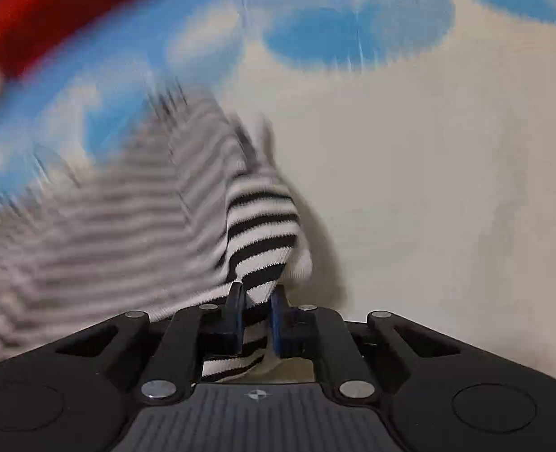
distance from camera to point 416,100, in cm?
26.8 cm
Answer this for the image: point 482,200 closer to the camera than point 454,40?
yes
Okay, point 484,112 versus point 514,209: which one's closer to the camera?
point 514,209
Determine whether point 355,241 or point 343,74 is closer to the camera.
point 355,241
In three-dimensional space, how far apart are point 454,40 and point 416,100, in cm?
11.4 cm
